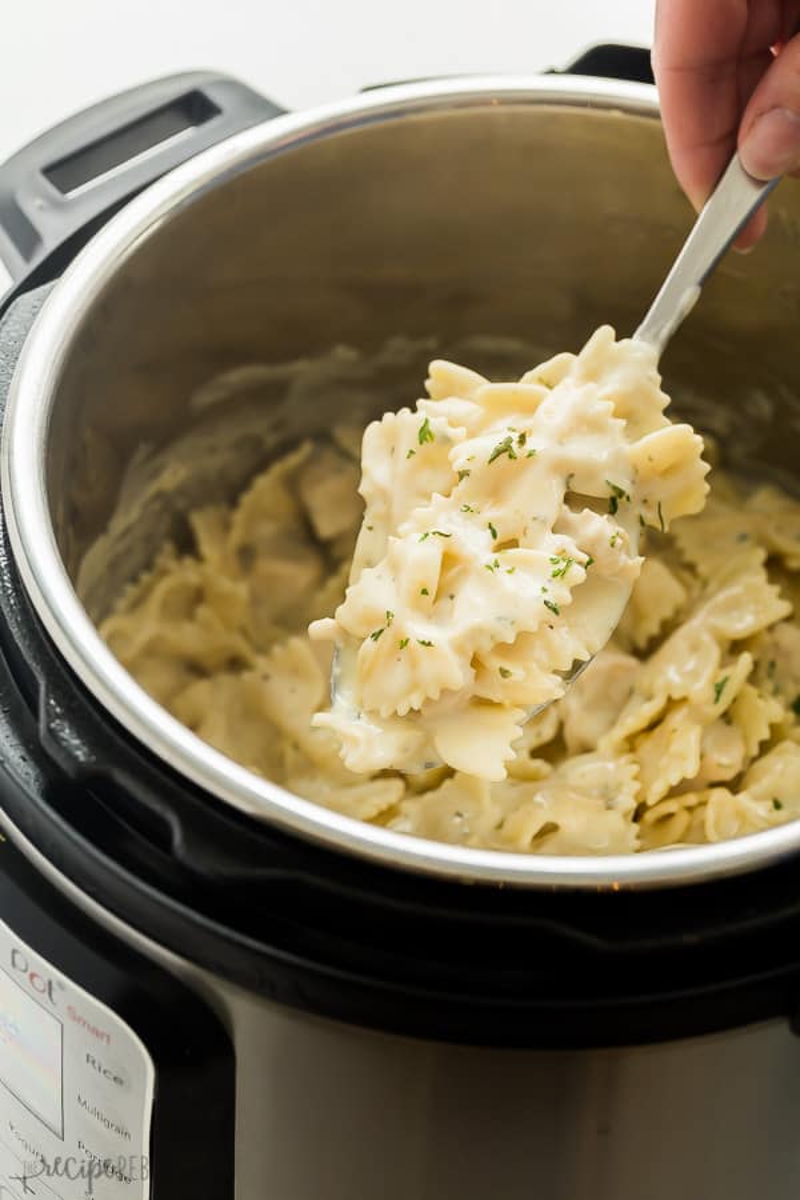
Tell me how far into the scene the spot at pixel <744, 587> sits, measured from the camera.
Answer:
61.1 centimetres
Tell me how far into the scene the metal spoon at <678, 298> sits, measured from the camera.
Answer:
53.4 centimetres
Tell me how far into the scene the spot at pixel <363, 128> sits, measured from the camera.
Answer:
56.8 centimetres
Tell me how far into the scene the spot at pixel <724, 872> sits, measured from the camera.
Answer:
42.3 centimetres
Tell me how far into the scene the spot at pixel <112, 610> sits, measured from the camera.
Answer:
59.8 centimetres
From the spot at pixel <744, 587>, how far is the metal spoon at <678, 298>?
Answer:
10.5 centimetres
